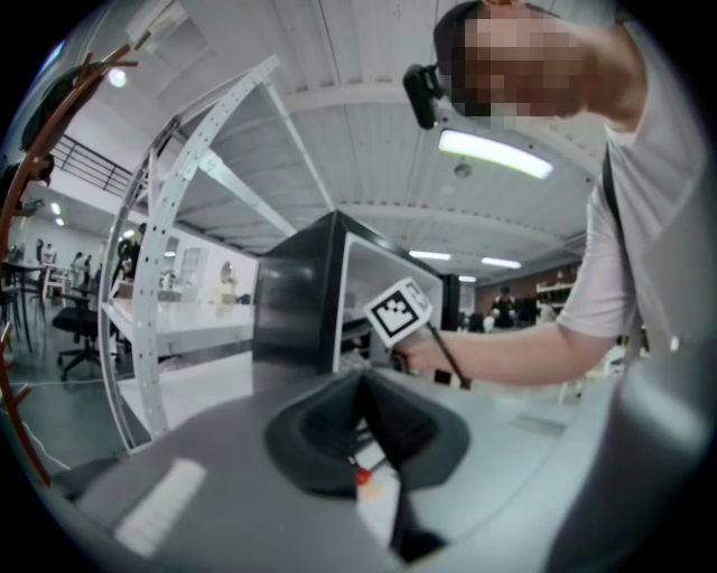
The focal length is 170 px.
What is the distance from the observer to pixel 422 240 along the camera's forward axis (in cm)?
374.7

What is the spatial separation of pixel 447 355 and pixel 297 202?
130.6cm

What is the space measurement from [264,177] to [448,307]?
1.185 metres

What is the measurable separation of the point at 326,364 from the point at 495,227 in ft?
11.910

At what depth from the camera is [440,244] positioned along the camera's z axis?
12.294 feet

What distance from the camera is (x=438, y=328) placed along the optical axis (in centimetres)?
45.2

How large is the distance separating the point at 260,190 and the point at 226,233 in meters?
0.448

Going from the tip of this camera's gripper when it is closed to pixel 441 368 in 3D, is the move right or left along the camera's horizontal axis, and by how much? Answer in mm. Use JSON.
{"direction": "right", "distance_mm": 120}

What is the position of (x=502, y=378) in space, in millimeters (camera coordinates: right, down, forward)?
(200, 131, 177)

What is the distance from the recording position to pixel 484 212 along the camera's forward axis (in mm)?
2408

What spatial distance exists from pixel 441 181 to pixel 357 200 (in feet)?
4.533

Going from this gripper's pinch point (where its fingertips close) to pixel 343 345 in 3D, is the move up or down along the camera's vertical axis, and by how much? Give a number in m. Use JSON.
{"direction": "down", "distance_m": 0.041}

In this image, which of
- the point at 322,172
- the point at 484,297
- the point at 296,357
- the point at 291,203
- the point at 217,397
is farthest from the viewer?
the point at 484,297

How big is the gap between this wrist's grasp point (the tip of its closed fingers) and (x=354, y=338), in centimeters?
14.7

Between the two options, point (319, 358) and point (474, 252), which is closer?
point (319, 358)

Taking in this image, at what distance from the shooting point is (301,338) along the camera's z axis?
0.662 ft

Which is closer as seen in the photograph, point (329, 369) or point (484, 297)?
point (329, 369)

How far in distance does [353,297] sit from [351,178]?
2.303 m

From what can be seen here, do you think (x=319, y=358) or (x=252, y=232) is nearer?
(x=319, y=358)

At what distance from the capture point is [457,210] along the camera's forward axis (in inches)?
100.89

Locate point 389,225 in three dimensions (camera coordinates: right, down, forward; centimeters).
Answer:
(61.1, -125.5, 335.2)

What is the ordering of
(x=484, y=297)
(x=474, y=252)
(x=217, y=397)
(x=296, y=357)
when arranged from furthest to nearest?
(x=484, y=297)
(x=474, y=252)
(x=217, y=397)
(x=296, y=357)

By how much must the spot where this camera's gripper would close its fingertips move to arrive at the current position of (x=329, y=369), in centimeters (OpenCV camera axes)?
(-4.2, 4.4, 7.1)

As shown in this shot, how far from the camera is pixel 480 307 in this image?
4.688 m

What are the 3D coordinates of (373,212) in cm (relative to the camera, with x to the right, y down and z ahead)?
(23.9, -128.0, 277.2)

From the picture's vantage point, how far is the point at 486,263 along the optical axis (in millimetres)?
3945

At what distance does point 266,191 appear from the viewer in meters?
1.009
